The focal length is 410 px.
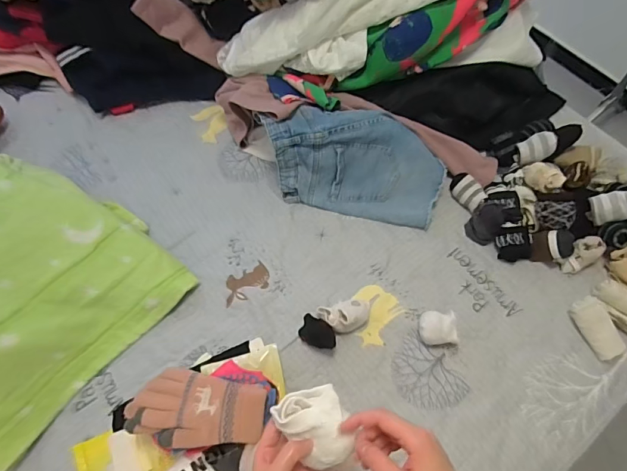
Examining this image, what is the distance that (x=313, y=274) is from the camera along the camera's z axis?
2.692ft

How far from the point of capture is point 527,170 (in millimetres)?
831

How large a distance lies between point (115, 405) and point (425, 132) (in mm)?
806

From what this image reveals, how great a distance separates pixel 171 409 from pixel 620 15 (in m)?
2.198

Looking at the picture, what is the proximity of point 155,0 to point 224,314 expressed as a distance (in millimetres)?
723

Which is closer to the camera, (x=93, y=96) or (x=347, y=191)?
(x=347, y=191)

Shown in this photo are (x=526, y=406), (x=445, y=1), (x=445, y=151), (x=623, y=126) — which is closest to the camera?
(x=526, y=406)

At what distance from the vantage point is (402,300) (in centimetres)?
79.7

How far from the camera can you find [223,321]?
0.804 m

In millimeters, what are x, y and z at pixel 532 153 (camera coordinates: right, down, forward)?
(461, -173, 838)

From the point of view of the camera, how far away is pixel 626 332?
727 millimetres

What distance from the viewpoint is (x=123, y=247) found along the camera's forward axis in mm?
802

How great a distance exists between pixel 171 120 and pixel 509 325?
891 millimetres

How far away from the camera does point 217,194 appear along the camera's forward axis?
0.930 metres

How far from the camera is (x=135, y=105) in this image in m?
1.056

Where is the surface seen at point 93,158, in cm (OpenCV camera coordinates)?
(-50.5, -17.7, 99.7)

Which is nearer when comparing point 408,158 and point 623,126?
point 408,158

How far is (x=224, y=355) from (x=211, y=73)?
671mm

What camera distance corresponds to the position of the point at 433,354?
0.746 m

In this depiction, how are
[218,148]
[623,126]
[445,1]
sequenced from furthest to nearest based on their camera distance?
[623,126] → [218,148] → [445,1]

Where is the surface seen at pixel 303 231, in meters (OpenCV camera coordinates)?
(-0.018, -0.008, 0.873)

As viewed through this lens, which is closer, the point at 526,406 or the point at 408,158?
the point at 526,406

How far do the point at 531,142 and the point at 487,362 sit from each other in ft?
1.524
